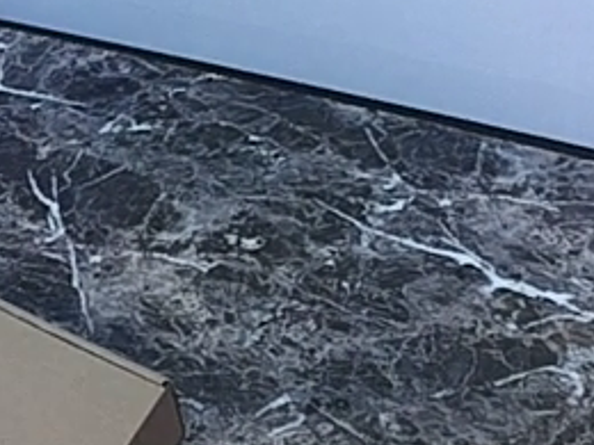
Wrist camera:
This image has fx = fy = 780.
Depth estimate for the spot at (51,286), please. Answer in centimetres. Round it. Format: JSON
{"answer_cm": 52}
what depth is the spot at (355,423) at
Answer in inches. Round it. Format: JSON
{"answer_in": 18}
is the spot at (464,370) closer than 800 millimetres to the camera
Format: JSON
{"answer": true}
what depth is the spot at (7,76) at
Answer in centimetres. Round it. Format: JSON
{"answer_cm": 68}
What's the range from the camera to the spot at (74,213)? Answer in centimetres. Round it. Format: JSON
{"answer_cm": 57}
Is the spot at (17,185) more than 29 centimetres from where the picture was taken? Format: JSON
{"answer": true}
